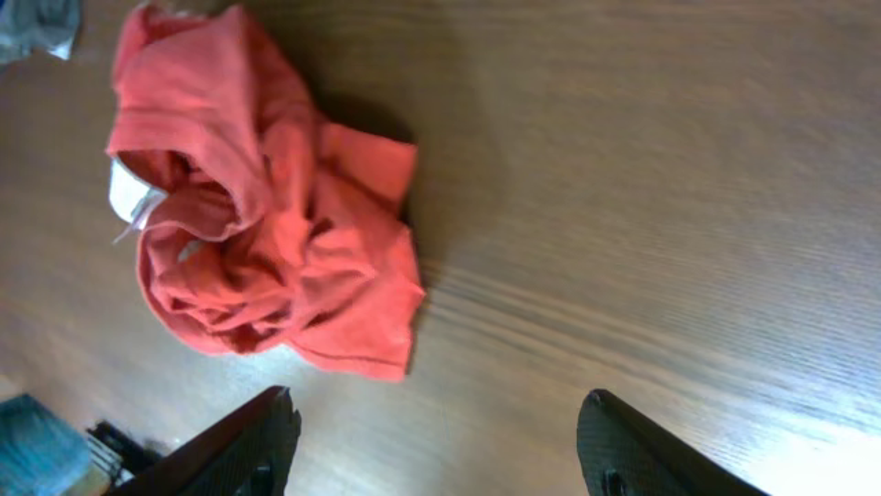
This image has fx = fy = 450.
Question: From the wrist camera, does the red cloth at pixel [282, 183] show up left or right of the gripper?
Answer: left

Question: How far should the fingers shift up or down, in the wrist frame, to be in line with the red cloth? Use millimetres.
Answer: up 5

